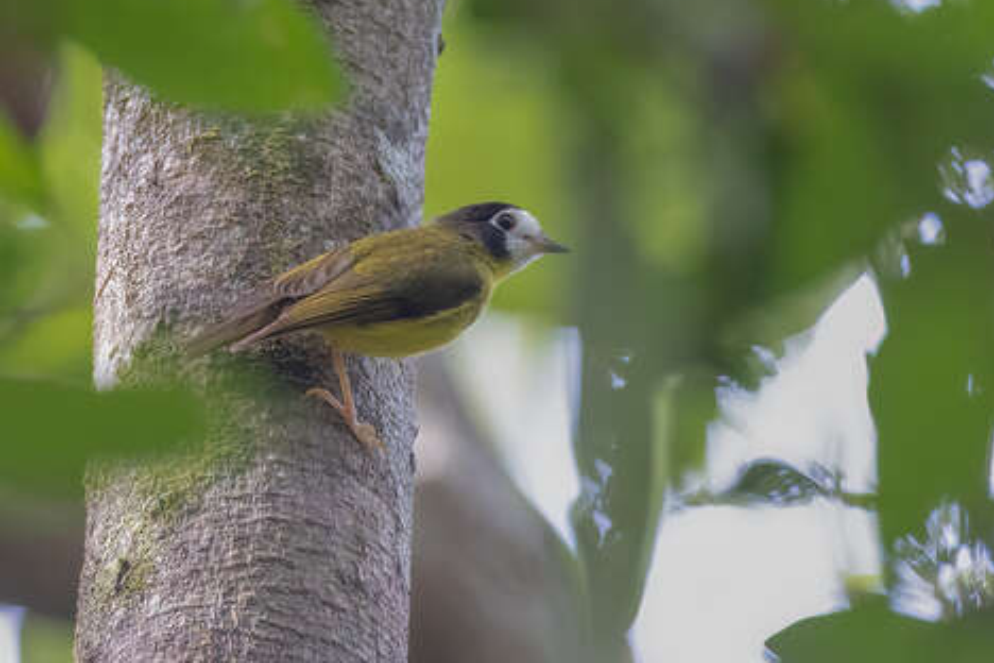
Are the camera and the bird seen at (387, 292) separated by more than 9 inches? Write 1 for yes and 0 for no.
1
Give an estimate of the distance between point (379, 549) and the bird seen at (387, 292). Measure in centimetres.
My estimate is 10.3 centimetres.
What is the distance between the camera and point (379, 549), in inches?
Depth: 18.4 inches.
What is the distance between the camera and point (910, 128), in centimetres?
Point (910, 128) sits about 31.3 centimetres away.
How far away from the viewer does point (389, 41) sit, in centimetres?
Around 52.5 centimetres.
